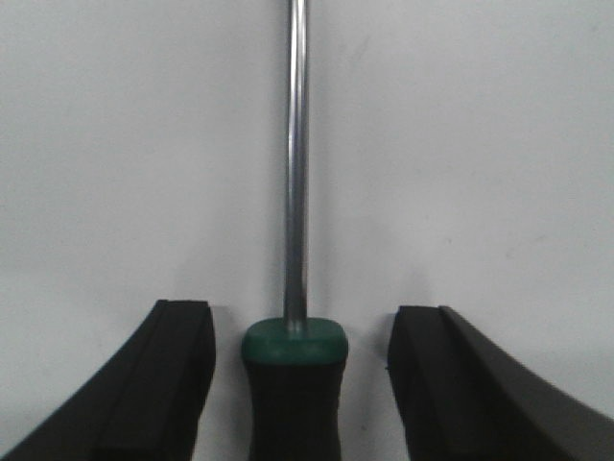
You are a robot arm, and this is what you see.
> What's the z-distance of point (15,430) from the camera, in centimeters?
About 12.5 cm.
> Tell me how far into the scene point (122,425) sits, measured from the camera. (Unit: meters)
Roughly 0.073 m from the viewpoint.
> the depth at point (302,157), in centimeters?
Point (302,157) sits about 11.8 cm away.
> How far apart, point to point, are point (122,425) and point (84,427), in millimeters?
They're about 5 mm apart.
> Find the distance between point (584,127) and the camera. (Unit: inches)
Its depth is about 4.9 in.
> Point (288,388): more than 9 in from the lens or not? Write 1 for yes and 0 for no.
0
